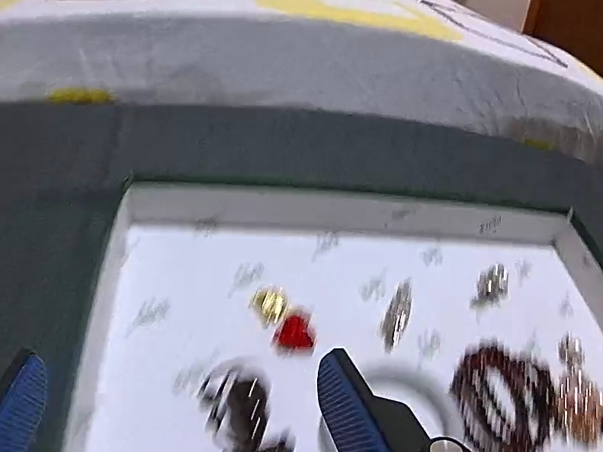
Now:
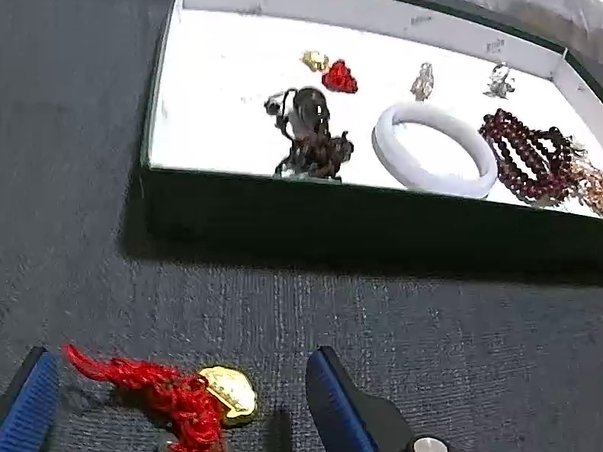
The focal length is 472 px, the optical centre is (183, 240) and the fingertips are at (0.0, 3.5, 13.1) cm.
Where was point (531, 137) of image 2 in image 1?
[516, 369]
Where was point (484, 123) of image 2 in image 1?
[460, 369]
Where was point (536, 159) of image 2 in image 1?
[517, 400]
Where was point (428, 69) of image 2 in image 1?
[405, 292]
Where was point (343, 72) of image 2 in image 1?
[297, 330]
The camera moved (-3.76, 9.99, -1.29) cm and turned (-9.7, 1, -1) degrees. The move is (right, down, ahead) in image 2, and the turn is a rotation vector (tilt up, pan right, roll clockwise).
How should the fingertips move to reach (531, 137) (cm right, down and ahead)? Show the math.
Same point in image 1: (516, 369)
Lens distortion: too large to triangulate
Depth by eye ~ 22.3 cm
Right of the camera ~ 21.0 cm
Down from the camera ~ -6.2 cm
From the fingertips = (right, down, depth) - fingertips = (21.0, -6.2, 22.3) - (0.0, 3.5, 13.1) = (21.0, -9.7, 9.2) cm
If I closed now, would that point be between the fingertips? no
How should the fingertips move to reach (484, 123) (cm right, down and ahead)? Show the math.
Same point in image 1: (460, 369)
Lens distortion: too large to triangulate
Depth by eye ~ 23.1 cm
Right of the camera ~ 17.7 cm
Down from the camera ~ -6.9 cm
From the fingertips = (right, down, depth) - fingertips = (17.7, -6.9, 23.1) - (0.0, 3.5, 13.1) = (17.7, -10.4, 10.0) cm
If I closed now, would that point be between the fingertips? no
